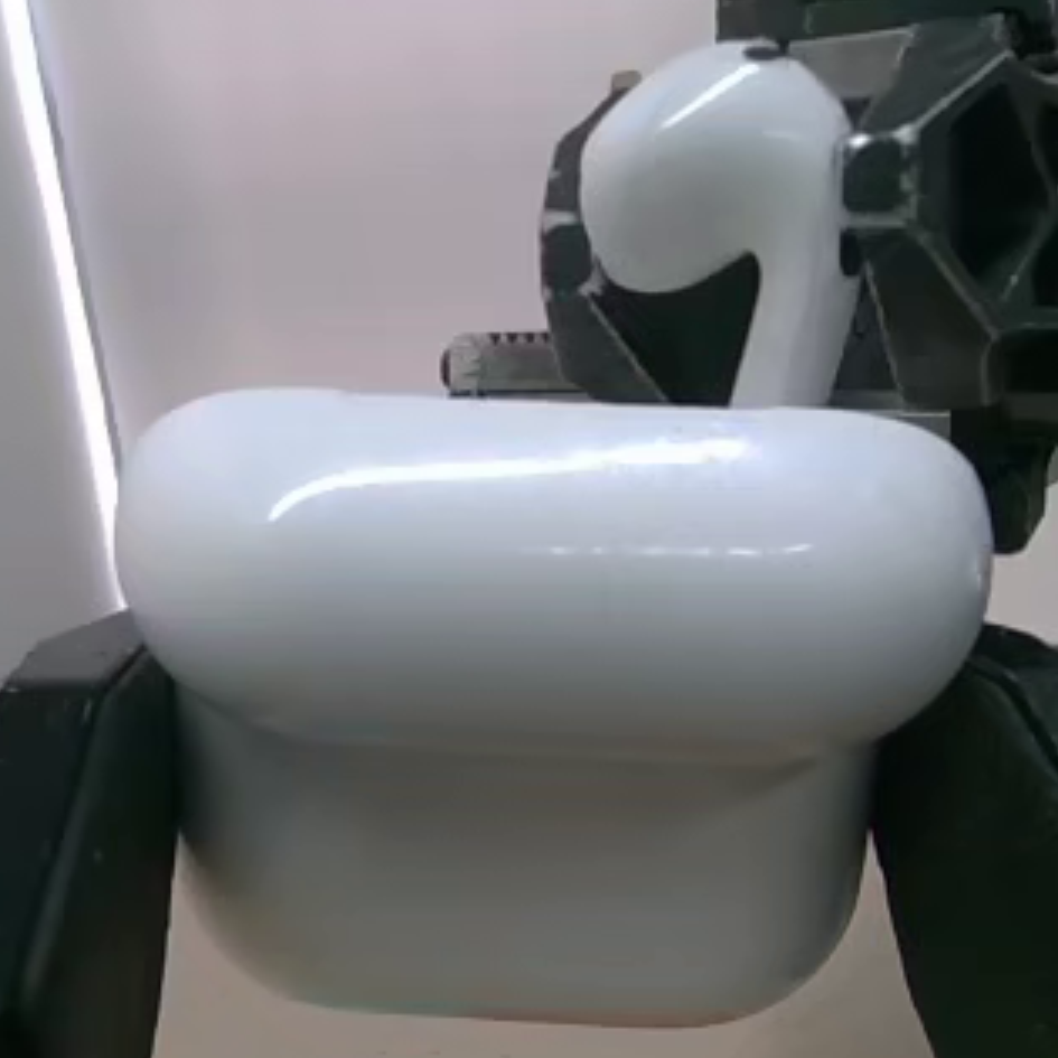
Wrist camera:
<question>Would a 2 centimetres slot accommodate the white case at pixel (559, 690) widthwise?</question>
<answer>Nope.</answer>
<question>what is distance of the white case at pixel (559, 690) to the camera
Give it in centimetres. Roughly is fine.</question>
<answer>8 centimetres.</answer>
